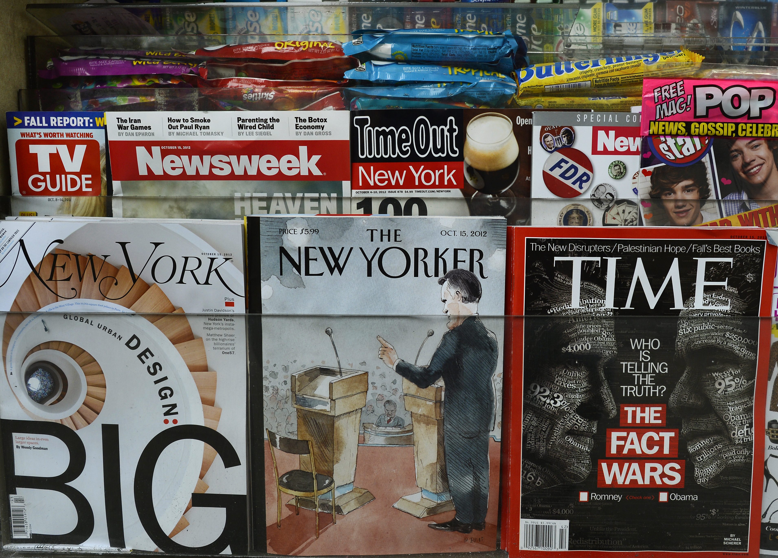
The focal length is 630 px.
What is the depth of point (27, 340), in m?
0.51
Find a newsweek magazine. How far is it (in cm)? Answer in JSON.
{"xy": [229, 164], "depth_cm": 53.1}
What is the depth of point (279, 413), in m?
0.52
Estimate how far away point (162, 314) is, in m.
0.51
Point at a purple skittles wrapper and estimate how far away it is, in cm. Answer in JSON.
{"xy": [113, 67], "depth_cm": 54.3}
